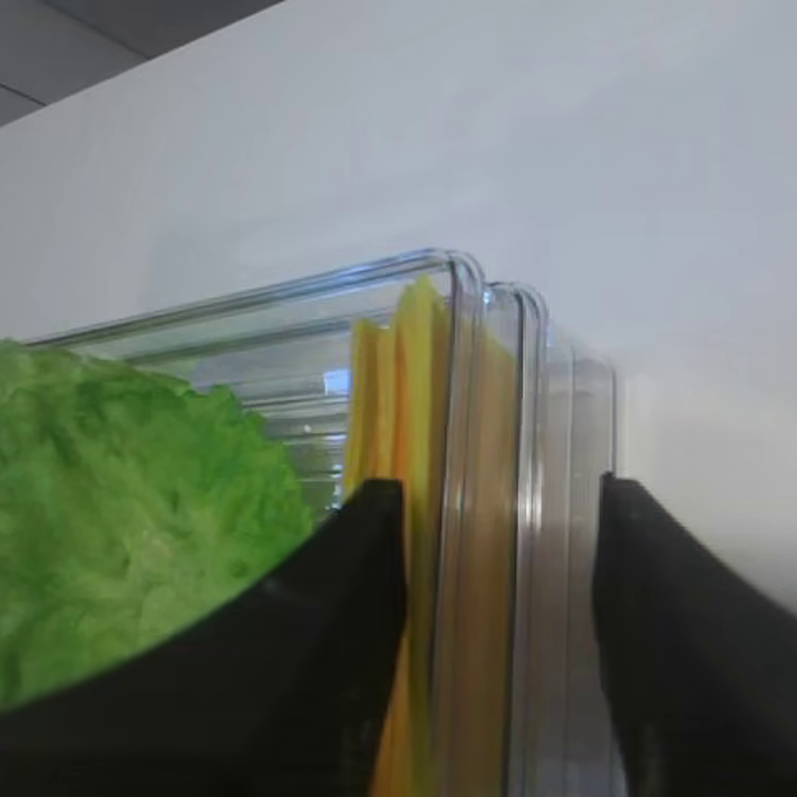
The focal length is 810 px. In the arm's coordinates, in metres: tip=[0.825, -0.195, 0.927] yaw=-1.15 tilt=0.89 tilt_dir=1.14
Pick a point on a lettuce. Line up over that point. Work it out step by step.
Lettuce: pixel (133, 498)
Going straight down, the gripper lands at: (736, 556)
Error right in the picture ≈ -0.172 m
Error up in the picture ≈ 0.019 m
Picture right, in the arm's axes = (cos(yaw), sin(yaw)) = (cos(-1.15), sin(-1.15)) = (0.408, -0.913)
Picture up, in the arm's axes = (-sin(yaw), cos(yaw)) = (0.913, 0.408)
Move = error right × picture right + error up × picture up = -0.172 × (0.408, -0.913) + 0.019 × (0.913, 0.408) = (-0.053, 0.165) m
Target = tip + move = (0.825, -0.195) + (-0.053, 0.165) = (0.772, -0.030) m
Length of the move = √((-0.053)² + 0.165²) = 0.173 m
Lined up to begin with (within 0.02 m)? 0.173 ≥ 0.02, so no
